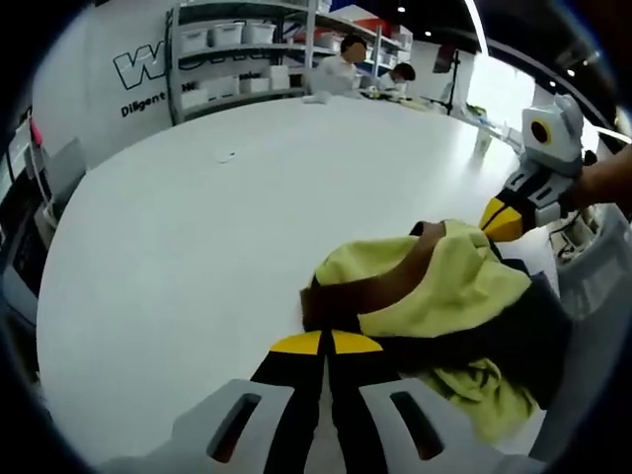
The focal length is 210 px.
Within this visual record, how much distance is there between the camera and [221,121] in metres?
0.567

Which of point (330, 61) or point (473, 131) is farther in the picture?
point (330, 61)

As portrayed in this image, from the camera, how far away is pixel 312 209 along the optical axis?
0.234 metres

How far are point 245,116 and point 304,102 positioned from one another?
351 millimetres

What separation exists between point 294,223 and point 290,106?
760 mm

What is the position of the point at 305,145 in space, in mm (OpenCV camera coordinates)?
(-28, -176, 380)

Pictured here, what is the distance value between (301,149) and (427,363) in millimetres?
371

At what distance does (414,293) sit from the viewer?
109 millimetres

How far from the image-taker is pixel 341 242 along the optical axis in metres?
0.199

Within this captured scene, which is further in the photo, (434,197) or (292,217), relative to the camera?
(434,197)

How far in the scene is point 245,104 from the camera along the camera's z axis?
2.042 metres

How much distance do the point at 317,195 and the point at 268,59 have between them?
3026mm

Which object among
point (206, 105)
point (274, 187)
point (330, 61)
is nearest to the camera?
point (274, 187)

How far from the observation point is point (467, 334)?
0.098m

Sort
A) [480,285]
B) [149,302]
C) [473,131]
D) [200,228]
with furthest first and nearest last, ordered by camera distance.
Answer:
[473,131]
[200,228]
[149,302]
[480,285]

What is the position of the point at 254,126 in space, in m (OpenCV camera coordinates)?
(-0.178, -0.296, 0.493)

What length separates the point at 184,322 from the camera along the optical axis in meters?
0.128

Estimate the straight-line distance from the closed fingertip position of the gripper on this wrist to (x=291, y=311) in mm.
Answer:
29

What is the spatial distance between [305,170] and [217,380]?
0.282 meters

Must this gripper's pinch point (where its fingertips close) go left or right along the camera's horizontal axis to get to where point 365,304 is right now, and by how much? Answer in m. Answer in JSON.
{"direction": "right", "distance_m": 0.029}

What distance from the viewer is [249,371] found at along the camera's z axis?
0.111 meters

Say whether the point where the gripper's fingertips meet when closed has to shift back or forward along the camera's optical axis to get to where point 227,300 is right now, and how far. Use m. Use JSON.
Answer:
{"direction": "forward", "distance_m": 0.023}

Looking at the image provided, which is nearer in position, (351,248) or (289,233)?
(351,248)

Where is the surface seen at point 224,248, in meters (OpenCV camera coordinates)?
(-0.091, 0.011, 0.185)

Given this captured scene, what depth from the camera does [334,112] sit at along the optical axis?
2.212 ft

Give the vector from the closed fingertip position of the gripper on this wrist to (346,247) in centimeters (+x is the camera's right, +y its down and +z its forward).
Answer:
(2.0, -4.3, 1.5)

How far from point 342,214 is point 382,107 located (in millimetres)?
1025
